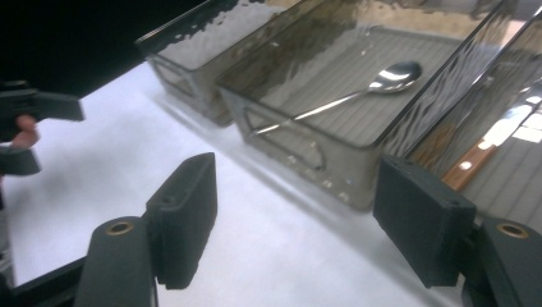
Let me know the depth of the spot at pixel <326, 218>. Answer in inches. Approximately 8.5 inches.
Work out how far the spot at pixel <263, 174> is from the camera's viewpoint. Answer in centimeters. Approximately 25.9 centimeters.
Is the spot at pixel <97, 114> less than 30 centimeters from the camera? No.
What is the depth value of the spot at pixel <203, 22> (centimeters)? Approximately 40.6 centimeters.
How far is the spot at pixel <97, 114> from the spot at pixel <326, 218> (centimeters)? Approximately 36.8 centimeters.
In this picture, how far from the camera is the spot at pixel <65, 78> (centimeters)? Approximately 50.0 centimeters.
